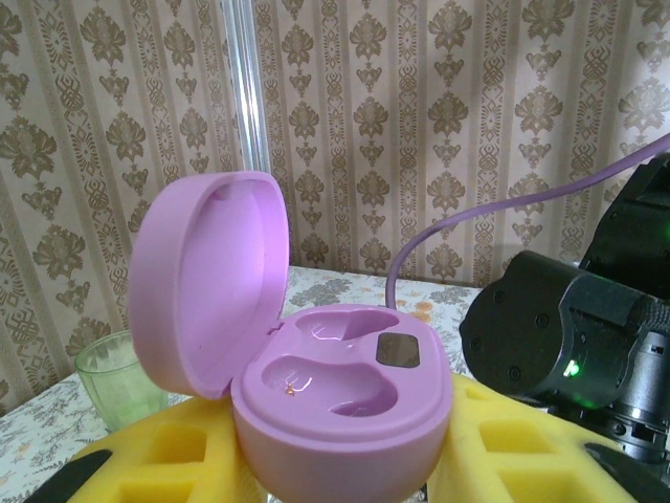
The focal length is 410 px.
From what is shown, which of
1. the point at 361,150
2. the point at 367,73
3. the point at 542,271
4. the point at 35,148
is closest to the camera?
the point at 542,271

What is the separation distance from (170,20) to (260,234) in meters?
0.715

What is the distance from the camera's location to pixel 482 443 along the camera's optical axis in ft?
0.226

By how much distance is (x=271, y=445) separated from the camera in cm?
6.8

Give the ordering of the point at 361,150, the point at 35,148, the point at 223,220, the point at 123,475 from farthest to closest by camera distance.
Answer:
the point at 361,150 → the point at 35,148 → the point at 223,220 → the point at 123,475

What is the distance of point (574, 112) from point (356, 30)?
0.384 m

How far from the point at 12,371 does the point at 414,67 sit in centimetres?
72.9

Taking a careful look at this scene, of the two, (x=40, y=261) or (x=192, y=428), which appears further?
(x=40, y=261)

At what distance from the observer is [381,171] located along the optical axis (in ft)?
2.548

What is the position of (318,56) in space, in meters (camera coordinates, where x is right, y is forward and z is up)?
(-0.037, 0.754, 0.364)

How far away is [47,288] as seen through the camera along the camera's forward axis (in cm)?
52.8

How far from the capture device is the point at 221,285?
0.094 m

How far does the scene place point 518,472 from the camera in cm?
6.2

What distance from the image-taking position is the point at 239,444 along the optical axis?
0.075m

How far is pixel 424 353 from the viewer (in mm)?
87

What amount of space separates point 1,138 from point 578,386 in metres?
0.606

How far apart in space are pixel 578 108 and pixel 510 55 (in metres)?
0.132

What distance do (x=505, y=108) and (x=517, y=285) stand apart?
0.550 metres

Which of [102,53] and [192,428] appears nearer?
[192,428]

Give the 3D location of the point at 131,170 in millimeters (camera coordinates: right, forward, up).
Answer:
(-320, 625, 126)

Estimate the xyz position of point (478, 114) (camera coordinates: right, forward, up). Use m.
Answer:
(0.233, 0.674, 0.228)

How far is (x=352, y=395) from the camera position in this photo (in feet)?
0.269

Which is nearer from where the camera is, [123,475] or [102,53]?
[123,475]
